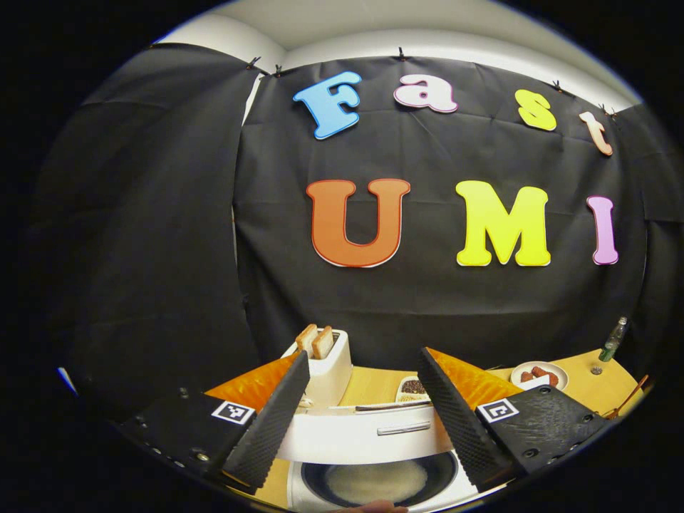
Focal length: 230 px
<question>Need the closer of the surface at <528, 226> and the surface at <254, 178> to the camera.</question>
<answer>surface at <528, 226></answer>
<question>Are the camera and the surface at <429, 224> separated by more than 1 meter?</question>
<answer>No</answer>
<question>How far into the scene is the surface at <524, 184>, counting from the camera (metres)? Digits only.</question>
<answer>0.537</answer>
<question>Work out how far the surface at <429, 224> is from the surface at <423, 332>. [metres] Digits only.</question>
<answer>0.384</answer>
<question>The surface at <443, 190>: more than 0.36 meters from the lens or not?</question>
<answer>Yes</answer>
